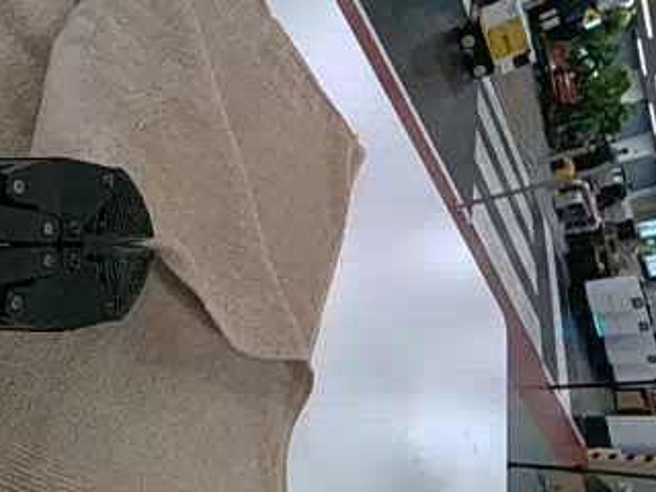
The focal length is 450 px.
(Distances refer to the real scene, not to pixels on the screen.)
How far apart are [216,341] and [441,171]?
341.4cm

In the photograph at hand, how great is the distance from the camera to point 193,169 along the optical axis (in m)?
0.288

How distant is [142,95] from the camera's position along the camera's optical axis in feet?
0.874

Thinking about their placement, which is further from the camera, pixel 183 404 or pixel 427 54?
pixel 427 54

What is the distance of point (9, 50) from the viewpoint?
0.685 ft

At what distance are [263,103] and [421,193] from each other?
1.122 feet

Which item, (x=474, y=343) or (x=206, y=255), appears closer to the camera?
(x=206, y=255)

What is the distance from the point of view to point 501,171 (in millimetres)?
5363

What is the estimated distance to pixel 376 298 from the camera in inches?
19.25

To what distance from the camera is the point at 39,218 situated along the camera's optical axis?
133mm

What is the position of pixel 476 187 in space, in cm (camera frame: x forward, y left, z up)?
(430.5, -140.6, 55.7)

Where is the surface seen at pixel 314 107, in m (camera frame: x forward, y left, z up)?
(0.443, 0.014, 0.139)

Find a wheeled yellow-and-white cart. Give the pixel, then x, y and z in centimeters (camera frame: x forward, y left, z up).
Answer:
[505,35], at (489.7, -191.7, 228.4)

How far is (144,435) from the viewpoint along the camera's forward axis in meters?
0.233

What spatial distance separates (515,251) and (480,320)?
4711 millimetres

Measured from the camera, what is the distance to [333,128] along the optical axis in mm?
465

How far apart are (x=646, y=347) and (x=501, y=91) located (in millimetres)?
4913

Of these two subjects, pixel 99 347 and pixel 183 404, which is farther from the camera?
pixel 183 404
